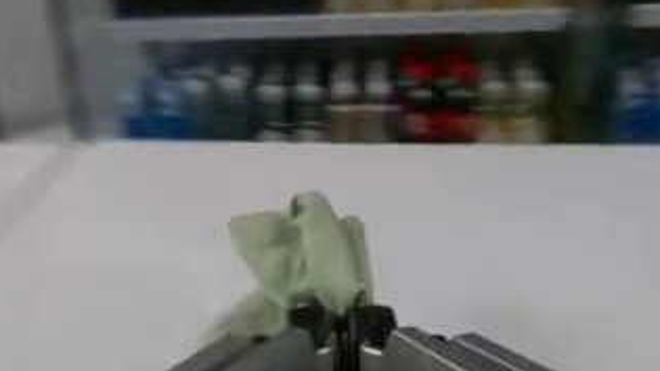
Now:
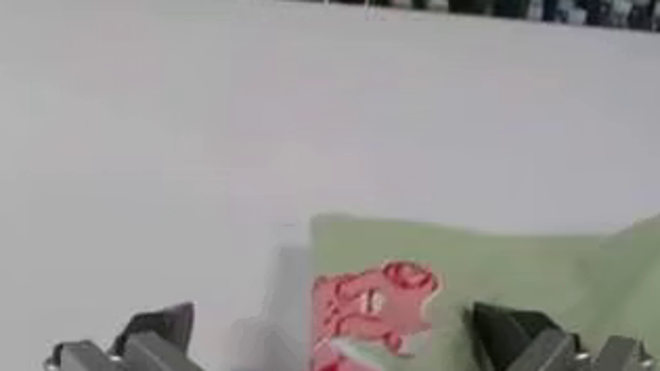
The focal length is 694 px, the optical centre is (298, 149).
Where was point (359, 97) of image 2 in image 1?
[462, 247]
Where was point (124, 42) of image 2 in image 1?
[248, 203]
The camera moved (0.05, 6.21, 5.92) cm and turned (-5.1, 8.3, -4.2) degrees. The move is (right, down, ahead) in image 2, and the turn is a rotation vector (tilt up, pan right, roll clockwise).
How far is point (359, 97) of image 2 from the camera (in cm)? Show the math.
Same point in image 1: (462, 247)
Lens distortion: small
Without the rotation = (462, 247) rotated by (5.1, -8.3, 4.2) degrees = (353, 191)
Parallax in y = 191 - 97 = 94 px
Pixels from centre = 191 - 149 = 42 px
Depth = (focal length · move down - pixels from centre · move ahead) / parallax = (694 · 6.21 - 42 · 5.92) / 94 = (4309.74 - 248.64) / 94 = 4061.1 / 94 = 43.2 cm
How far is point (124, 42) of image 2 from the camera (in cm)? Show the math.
Same point in image 1: (248, 203)
Lens distortion: small
Without the rotation = (248, 203) rotated by (5.1, -8.3, 4.2) degrees = (144, 134)
Parallax in y = 134 - 42 = 92 px
Pixels from centre = 134 - 149 = -15 px
Depth = (focal length · move down - pixels from centre · move ahead) / parallax = (694 · 6.21 - (-15) · 5.92) / 92 = (4309.74 - (-88.8)) / 92 = 4398.54 / 92 = 47.8 cm
